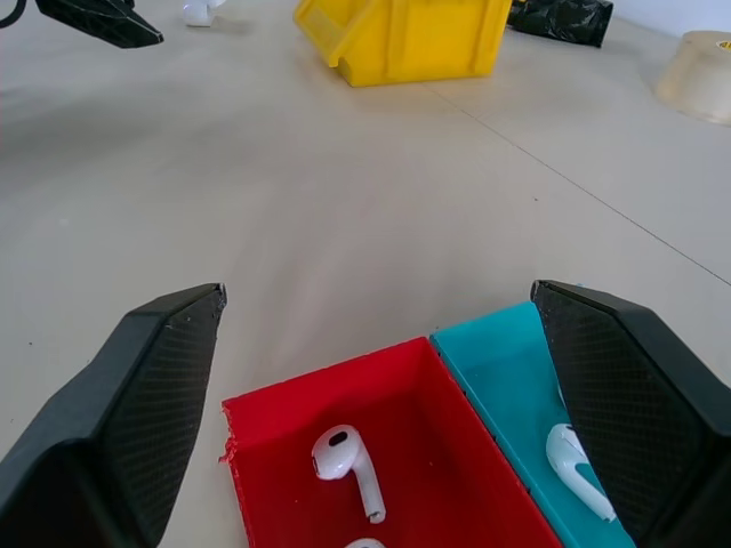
Which is the more distant of the point at [255, 352] and the earbud at [343, 459]?
A: the point at [255, 352]
B: the earbud at [343, 459]
-> A
How much distance separates the camera from the point at [169, 317], in inches? A rough figure will do.
-> 3 inches
Tell me whether the point at [332, 73] is closer to the camera than the point at [619, 491].
A: Yes
B: No
-> B
